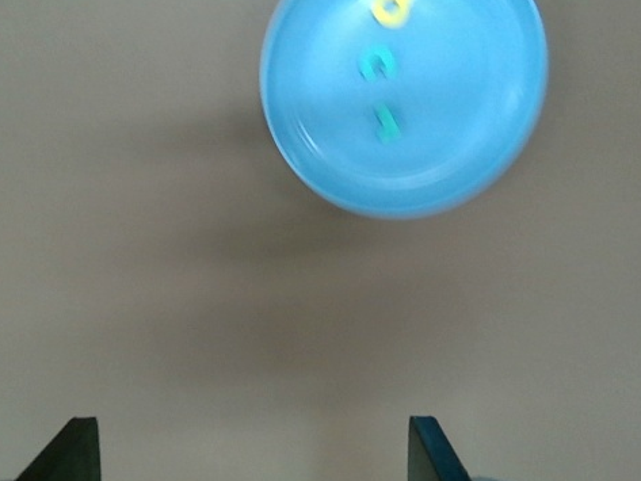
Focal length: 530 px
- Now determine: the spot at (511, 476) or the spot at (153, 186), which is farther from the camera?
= spot at (511, 476)
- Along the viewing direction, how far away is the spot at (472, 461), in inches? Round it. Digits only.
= 22
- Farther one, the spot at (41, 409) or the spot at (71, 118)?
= spot at (41, 409)
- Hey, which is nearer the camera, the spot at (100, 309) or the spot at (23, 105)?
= spot at (23, 105)
